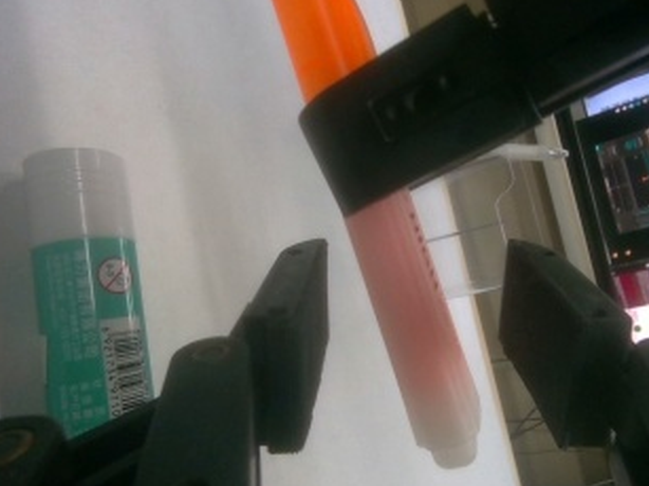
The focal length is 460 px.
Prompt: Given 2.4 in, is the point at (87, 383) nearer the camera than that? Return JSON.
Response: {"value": false}

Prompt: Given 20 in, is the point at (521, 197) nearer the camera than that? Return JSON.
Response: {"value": true}

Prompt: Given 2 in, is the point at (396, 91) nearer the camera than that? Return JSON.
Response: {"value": false}

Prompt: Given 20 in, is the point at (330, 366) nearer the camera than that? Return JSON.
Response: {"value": true}

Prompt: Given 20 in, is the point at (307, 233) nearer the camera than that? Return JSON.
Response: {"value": true}

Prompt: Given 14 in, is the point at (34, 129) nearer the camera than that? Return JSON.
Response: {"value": true}

